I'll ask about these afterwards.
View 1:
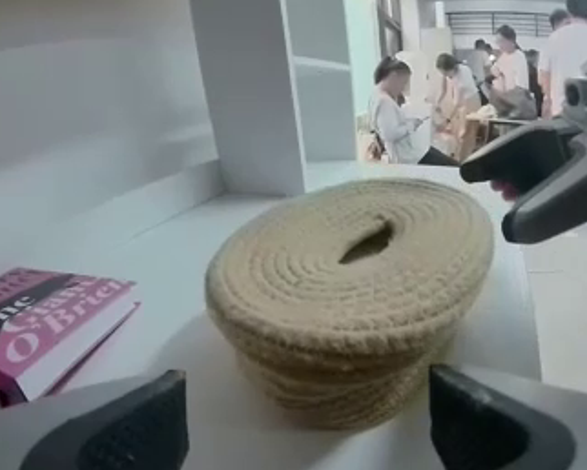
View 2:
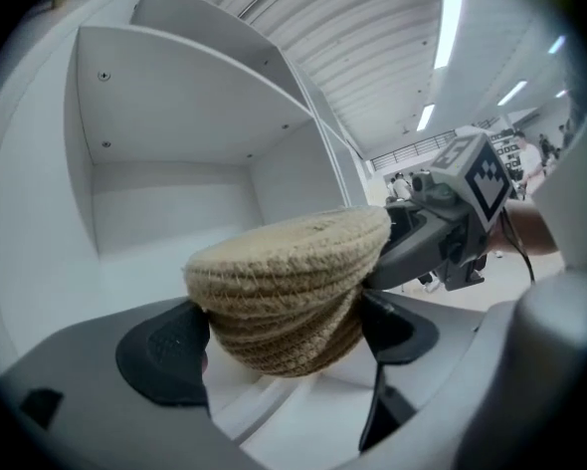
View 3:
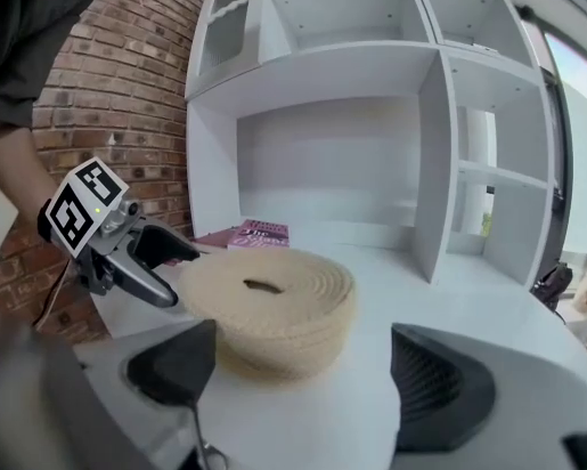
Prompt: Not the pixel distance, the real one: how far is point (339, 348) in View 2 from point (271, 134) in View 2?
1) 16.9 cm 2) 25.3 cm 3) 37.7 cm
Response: 3

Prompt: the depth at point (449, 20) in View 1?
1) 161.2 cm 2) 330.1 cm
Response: 2

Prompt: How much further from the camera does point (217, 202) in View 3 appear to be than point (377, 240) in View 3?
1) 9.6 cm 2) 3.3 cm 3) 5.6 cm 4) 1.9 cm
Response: 1

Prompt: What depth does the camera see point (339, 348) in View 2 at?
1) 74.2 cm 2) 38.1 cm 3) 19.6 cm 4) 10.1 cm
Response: 4

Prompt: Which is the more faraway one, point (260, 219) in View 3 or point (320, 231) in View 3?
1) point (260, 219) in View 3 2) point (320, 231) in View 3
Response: 1

